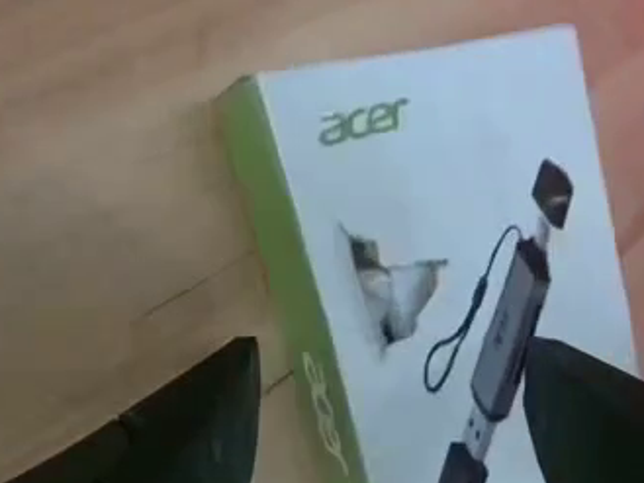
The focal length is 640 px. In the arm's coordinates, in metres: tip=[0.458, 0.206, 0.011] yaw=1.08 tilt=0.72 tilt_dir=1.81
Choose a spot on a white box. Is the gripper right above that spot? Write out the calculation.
White box: pixel (457, 313)
Spot straight below the gripper: (391, 367)
Gap right in the picture ≈ 0.015 m
Gap up in the picture ≈ 0.010 m
Picture right, in the arm's axes = (cos(yaw), sin(yaw)) = (cos(1.08), sin(1.08)) = (0.471, 0.882)
Picture up, in the arm's axes = (-sin(yaw), cos(yaw)) = (-0.882, 0.471)
Move = gap right · picture right + gap up · picture up = 0.015 · (0.471, 0.882) + 0.010 · (-0.882, 0.471) = (-0.002, 0.018) m
New position = tip + move = (0.458, 0.206) + (-0.002, 0.018) = (0.456, 0.224) m
Distance to move = √((-0.002)² + 0.018²) = 0.018 m
Lined up (within 0.02 m)? 0.018 < 0.02, so yes
